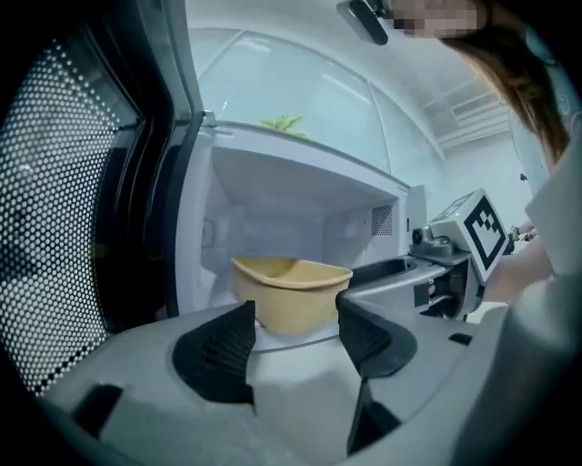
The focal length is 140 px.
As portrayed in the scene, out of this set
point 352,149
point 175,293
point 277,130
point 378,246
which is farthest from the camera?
point 352,149

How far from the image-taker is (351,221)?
0.305m

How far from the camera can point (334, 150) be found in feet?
0.486

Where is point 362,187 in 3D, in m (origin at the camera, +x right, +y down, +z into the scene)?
(0.097, -0.066, 0.181)

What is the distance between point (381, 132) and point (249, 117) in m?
0.821

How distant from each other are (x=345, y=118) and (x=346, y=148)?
209 millimetres

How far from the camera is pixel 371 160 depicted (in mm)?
618

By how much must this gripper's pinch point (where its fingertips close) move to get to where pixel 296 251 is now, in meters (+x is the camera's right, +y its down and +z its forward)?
(-0.002, 0.000, 0.295)

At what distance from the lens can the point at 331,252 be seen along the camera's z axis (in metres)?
0.372

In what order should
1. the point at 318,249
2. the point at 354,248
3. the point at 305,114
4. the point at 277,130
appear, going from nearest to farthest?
the point at 277,130 → the point at 354,248 → the point at 318,249 → the point at 305,114

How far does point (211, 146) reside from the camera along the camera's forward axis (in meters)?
0.105

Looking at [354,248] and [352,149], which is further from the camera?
[352,149]

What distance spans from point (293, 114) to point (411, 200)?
21.61 inches

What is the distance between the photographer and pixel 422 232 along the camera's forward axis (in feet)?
0.431

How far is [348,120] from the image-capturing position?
1.890 feet

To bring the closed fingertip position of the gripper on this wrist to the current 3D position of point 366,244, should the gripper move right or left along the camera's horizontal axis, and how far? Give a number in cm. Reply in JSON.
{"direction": "right", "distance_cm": 13.8}

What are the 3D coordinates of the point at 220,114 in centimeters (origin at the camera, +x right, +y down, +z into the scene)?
(-26.3, -42.2, 35.7)

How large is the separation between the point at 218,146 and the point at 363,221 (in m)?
0.277

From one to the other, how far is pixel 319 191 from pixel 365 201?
9.4 centimetres

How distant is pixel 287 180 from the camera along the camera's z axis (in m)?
0.180

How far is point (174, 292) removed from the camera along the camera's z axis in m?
0.083

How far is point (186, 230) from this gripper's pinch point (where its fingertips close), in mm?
115

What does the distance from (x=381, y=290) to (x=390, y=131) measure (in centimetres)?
120.4

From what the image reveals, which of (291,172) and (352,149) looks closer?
(291,172)

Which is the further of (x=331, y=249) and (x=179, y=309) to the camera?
(x=331, y=249)

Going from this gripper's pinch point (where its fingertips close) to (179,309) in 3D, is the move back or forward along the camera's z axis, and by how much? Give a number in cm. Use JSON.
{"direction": "back", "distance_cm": 2.1}

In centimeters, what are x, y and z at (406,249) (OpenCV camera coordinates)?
(19.3, 2.8, 20.1)
